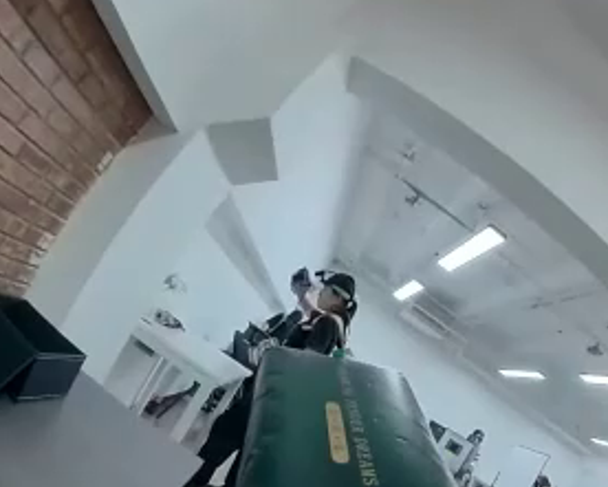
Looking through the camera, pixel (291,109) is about 3.9 ft away.
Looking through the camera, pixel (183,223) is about 4.2 ft away.
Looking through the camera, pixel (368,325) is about 14.9 ft away.
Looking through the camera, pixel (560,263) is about 8.6 ft away.
